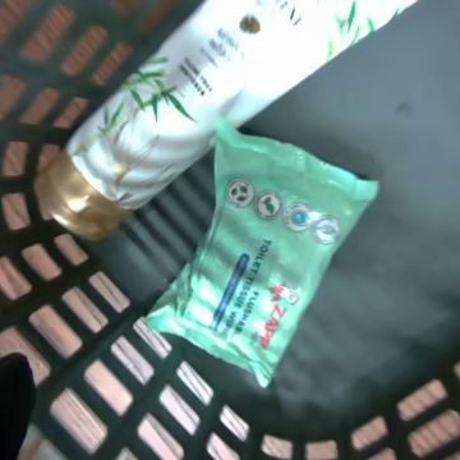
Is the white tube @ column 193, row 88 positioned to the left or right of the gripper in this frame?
Compared with the jaws, the white tube @ column 193, row 88 is off to the left.
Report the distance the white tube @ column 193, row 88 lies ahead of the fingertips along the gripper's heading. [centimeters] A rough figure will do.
The remaining forward travel before the fingers are even with the white tube @ column 193, row 88 is 12 centimeters.
